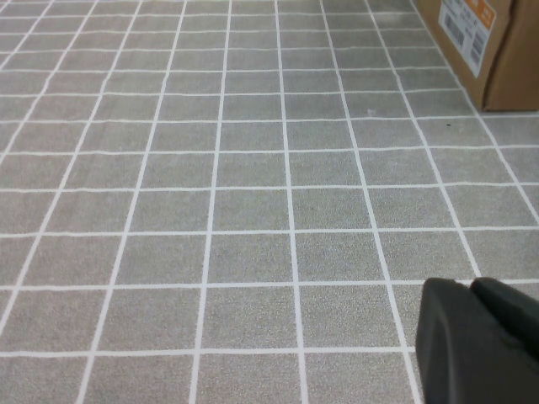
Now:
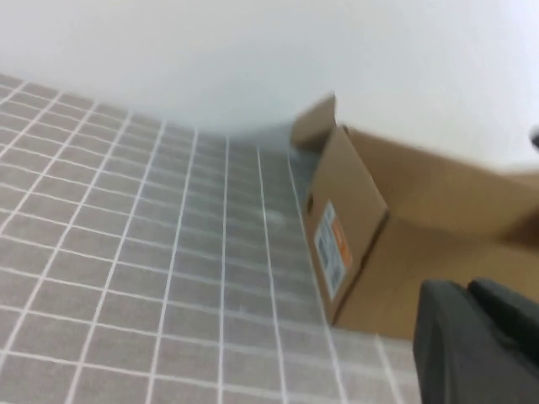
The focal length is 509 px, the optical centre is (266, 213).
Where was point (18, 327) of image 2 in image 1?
[144, 168]
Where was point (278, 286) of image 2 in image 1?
[406, 82]
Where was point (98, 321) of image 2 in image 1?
[221, 149]
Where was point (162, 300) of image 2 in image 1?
[280, 120]
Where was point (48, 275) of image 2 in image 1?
[159, 119]
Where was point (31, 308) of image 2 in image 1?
[151, 149]
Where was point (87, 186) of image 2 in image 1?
[174, 32]
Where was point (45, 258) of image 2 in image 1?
[153, 104]
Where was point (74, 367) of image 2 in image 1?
[208, 192]
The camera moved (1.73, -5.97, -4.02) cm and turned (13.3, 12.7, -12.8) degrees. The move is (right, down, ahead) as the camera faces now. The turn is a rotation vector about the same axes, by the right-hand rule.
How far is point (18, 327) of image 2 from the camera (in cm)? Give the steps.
In image 1: (144, 168)
Lens distortion: small
With the camera's turn undone = (144, 168) rotated by (-13.3, -12.7, 12.8) degrees = (17, 246)
Disparity in y = 246 − 327 = -81 px
Pixels from centre = 246 − 213 = 33 px
Depth = (focal length × move down − pixels from centre × move ahead) ÷ disparity = (509 × (-5.97) − 33 × (-4.02)) ÷ (-81) = (-3038.73 − (-132.66)) ÷ (-81) = -2906.07 ÷ (-81) = 35.9 cm
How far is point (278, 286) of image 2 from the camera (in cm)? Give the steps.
In image 1: (406, 82)
Lens distortion: small
With the camera's turn undone = (406, 82) rotated by (-13.3, -12.7, 12.8) degrees = (299, 225)
Disparity in y = 225 − 286 = -61 px
Pixels from centre = 225 − 213 = 12 px
Depth = (focal length × move down − pixels from centre × move ahead) ÷ disparity = (509 × (-5.97) − 12 × (-4.02)) ÷ (-61) = (-3038.73 − (-48.24)) ÷ (-61) = -2990.49 ÷ (-61) = 49.0 cm
